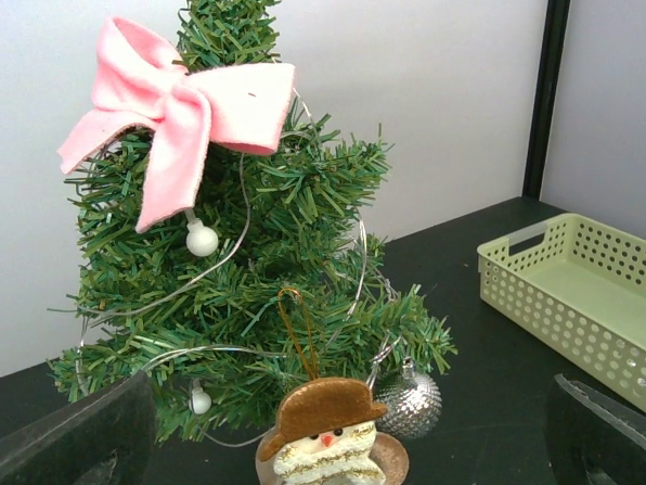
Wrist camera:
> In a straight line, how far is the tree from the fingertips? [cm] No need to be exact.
13
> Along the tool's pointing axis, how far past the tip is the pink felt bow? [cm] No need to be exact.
11
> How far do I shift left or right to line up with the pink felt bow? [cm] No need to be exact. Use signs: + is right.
-5
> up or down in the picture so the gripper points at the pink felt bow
up
